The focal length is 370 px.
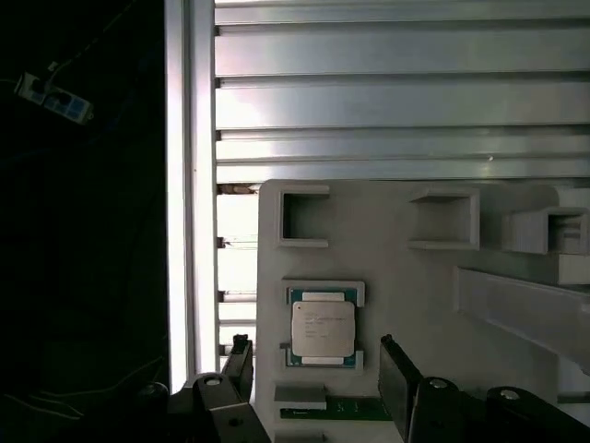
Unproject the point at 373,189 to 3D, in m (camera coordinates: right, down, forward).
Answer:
(0.058, -0.028, 0.263)

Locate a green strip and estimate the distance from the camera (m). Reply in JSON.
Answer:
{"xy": [337, 408], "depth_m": 0.245}

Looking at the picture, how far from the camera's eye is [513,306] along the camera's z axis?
0.189 m

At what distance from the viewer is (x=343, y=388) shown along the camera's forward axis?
0.856 feet

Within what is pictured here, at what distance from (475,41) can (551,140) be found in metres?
0.093

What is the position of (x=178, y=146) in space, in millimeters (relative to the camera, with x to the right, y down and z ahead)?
(-85, -61, 271)

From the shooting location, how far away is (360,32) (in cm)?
27.1

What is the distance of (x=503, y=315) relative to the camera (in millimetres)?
200

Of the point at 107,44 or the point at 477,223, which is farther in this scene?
the point at 107,44

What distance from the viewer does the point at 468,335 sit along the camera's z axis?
0.857ft

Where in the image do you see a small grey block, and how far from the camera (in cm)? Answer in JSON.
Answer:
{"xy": [300, 395], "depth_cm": 24.7}

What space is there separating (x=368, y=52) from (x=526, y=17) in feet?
0.393

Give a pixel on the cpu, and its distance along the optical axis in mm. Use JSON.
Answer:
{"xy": [322, 329], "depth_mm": 248}

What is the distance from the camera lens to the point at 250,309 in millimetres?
270

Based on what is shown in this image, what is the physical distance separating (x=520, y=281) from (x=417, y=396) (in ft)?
0.388

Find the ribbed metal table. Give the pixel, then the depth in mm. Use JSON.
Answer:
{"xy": [388, 102], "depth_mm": 270}

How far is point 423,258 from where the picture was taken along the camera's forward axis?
26.2cm

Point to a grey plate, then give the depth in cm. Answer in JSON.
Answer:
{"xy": [415, 305], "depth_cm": 26.1}

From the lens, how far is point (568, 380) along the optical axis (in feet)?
0.872

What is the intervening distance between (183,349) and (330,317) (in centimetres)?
11.1

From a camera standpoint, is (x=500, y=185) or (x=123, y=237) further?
(x=123, y=237)

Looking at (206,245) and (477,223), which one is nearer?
(477,223)
